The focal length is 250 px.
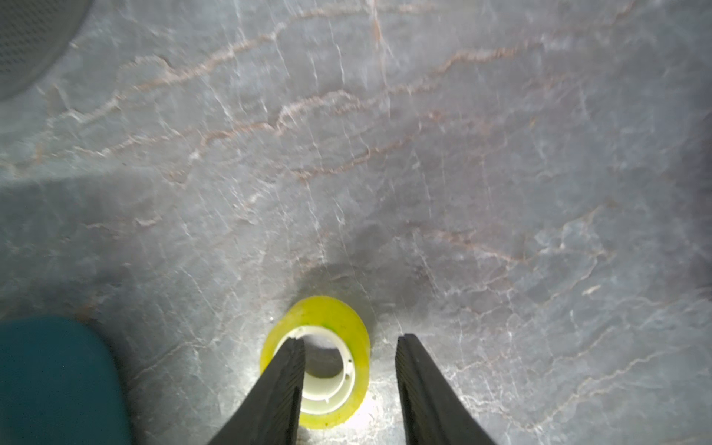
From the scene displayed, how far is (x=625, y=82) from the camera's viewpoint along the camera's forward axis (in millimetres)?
107

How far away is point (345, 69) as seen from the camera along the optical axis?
0.394ft

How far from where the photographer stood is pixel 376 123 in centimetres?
11.9

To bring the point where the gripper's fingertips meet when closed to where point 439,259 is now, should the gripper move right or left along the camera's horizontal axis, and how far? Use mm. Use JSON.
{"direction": "right", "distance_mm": 41}

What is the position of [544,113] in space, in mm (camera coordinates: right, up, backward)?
(87, 43, -111)

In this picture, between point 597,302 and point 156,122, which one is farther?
point 156,122

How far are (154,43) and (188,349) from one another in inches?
5.95

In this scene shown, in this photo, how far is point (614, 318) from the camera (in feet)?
0.358

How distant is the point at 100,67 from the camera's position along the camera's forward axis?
134 mm

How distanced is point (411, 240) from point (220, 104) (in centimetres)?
11.5

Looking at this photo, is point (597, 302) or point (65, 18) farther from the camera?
point (65, 18)

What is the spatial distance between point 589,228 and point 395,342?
9.9cm

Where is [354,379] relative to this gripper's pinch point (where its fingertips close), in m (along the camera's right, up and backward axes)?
(0.001, -0.013, -0.008)

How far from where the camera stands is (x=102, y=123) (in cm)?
13.5

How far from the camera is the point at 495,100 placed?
11.3cm

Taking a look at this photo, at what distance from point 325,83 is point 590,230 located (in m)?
0.136

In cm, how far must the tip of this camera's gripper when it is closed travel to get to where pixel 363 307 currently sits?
2.8

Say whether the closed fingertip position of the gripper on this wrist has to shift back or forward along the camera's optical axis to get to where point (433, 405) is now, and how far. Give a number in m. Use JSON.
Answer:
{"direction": "back", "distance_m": 0.033}

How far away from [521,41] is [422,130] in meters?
0.056

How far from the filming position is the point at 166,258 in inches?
5.18

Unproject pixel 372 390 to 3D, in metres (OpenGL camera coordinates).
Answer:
(0.010, -0.079, -0.121)

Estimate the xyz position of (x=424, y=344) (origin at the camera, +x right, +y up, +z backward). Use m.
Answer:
(0.035, -0.057, -0.118)

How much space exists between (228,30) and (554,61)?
0.509ft

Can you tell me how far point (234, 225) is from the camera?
127mm
